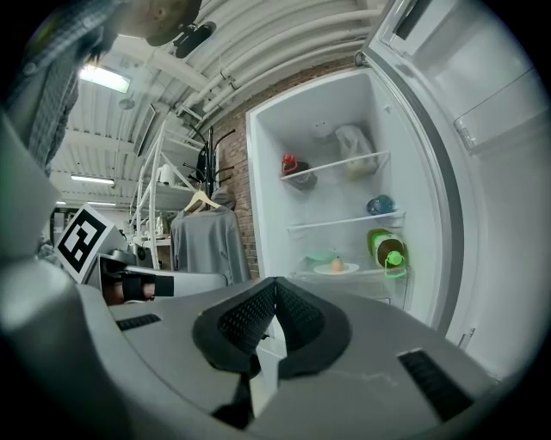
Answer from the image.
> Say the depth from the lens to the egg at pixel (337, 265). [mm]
The range from the camera to the egg at pixel (337, 265) is 391 mm.
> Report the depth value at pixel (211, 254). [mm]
From where the picture was taken, pixel (211, 254) is about 599 mm away.
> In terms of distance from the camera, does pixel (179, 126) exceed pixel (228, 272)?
Yes
